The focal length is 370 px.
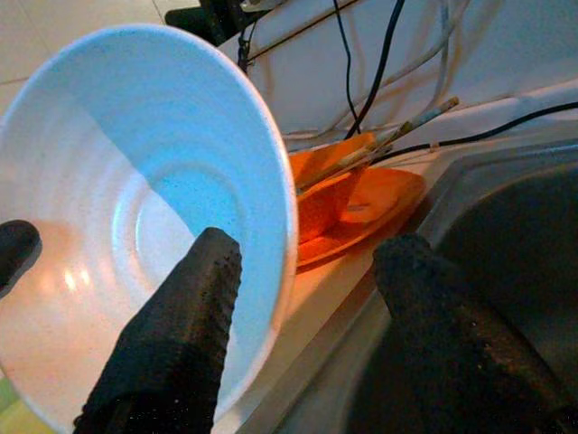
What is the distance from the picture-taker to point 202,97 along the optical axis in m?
0.148

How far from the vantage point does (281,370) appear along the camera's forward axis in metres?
0.209

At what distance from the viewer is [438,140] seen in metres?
0.444

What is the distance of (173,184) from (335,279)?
0.148 m

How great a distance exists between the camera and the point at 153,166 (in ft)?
0.622

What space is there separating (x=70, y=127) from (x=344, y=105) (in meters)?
0.392

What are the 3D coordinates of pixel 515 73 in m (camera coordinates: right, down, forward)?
(0.243, -0.147, 0.381)

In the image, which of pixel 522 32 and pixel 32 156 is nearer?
pixel 32 156

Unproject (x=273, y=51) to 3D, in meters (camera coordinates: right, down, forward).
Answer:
(-0.022, -0.243, 0.548)

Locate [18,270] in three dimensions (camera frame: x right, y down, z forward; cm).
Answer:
(-13.4, 3.0, 17.9)

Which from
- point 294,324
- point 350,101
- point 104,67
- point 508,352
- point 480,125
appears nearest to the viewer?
point 508,352

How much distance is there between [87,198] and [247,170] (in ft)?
0.330

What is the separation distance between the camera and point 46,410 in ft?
0.494

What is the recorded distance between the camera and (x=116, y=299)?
19.1 cm

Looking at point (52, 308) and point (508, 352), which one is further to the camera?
point (52, 308)

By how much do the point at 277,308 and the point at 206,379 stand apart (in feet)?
0.165

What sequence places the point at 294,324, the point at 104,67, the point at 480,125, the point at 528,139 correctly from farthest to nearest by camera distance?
the point at 480,125, the point at 528,139, the point at 294,324, the point at 104,67

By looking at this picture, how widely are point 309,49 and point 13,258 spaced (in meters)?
0.446

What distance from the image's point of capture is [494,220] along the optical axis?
302 millimetres

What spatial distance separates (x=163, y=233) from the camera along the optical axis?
0.192 metres

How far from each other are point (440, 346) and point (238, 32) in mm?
563

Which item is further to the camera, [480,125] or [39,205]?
[480,125]

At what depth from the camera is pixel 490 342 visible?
6.2 centimetres
